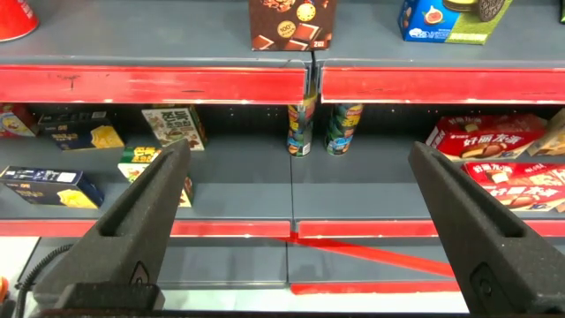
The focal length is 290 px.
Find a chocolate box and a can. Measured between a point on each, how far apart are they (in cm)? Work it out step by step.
Chocolate box: at (291, 22), depth ≈ 30.7 cm
Can: at (346, 111), depth ≈ 61.5 cm
Offset in the image plane ≈ 13.5 cm
Depth offset = 61.5 - 30.7 = 30.8 cm
Distance = √(offset in the image plane² + depth offset²) = √(13.5² + 30.8²) = 33.6 cm
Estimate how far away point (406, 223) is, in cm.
62.5
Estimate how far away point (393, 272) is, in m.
0.896
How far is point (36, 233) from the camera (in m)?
0.650
